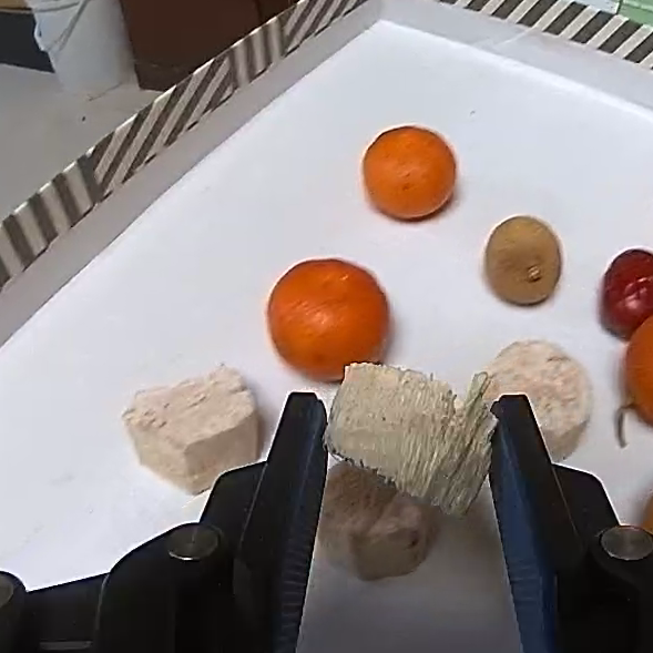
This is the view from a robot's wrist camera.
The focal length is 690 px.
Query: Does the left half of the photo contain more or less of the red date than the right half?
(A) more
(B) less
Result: (B) less
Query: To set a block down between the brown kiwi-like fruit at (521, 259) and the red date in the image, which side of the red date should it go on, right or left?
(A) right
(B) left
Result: (B) left
